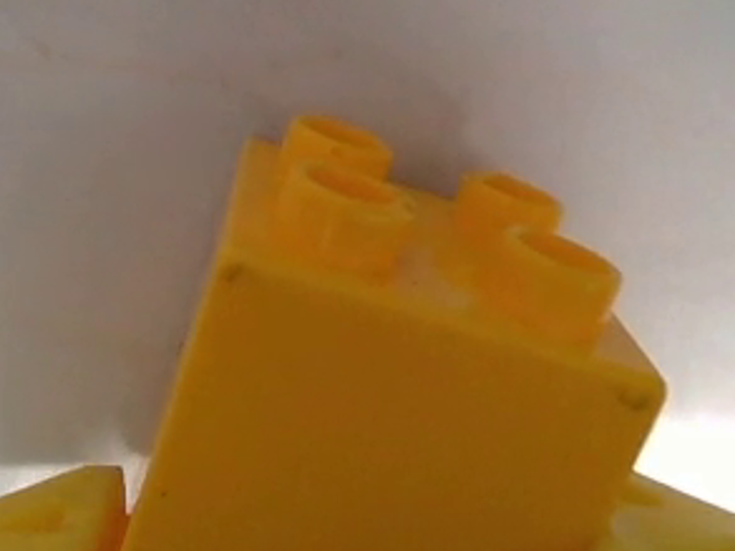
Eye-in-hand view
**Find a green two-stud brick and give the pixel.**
I can't see the green two-stud brick here.

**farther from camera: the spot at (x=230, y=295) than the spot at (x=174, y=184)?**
No.

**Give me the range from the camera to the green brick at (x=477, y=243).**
I don't see any green brick in this image.

